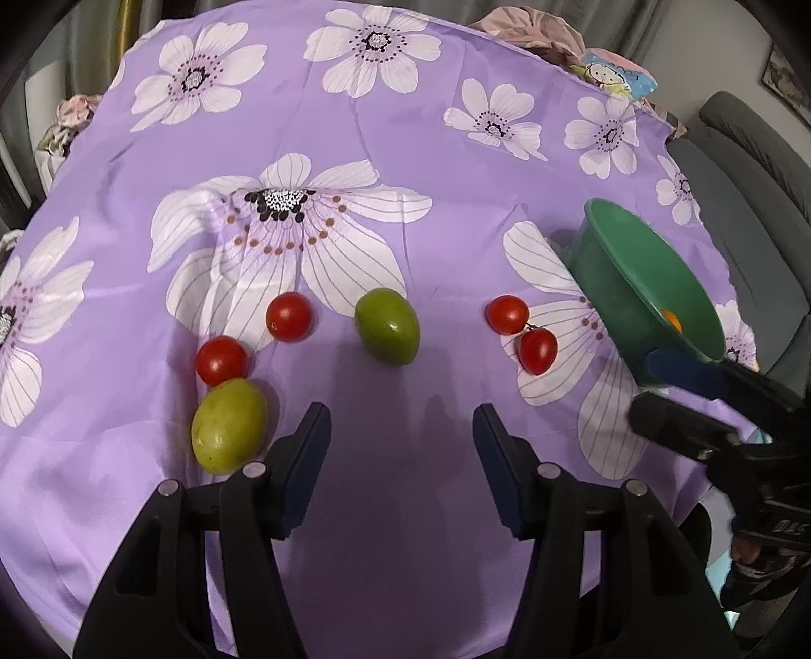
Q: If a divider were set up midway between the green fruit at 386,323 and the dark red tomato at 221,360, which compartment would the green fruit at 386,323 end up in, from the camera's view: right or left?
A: Right
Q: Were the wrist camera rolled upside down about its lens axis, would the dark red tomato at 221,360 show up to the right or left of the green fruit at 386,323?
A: Right
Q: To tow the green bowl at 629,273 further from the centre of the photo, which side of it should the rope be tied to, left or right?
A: Right
